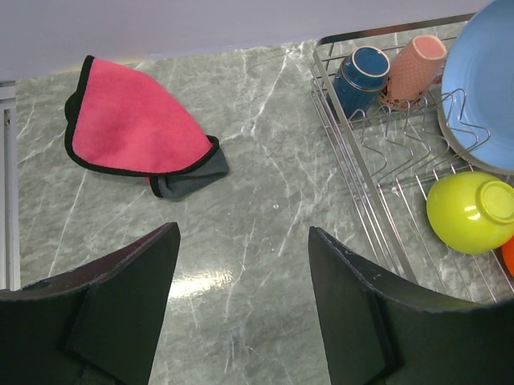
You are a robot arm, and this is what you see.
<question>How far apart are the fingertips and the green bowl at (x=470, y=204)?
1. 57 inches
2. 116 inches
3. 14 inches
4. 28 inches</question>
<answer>3</answer>
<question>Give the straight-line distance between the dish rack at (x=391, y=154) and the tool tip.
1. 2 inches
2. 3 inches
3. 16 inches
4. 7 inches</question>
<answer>3</answer>
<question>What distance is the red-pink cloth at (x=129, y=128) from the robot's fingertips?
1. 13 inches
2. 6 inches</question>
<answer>1</answer>
